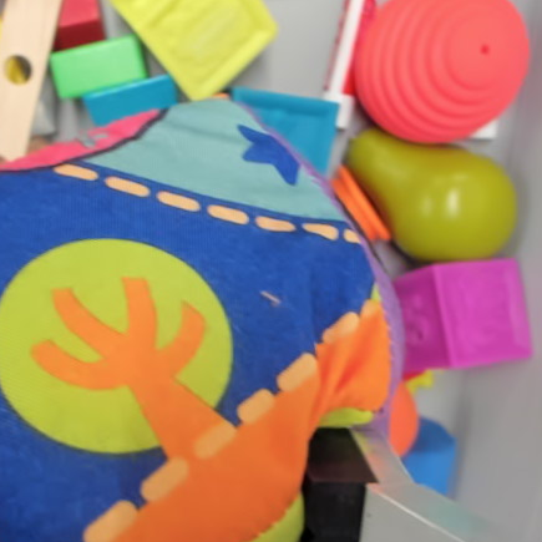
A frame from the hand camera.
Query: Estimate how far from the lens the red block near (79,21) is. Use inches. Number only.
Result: 12.7
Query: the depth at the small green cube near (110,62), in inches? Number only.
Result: 12.6
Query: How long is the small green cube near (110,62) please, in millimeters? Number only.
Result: 46
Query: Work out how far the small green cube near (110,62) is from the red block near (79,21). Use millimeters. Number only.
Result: 27
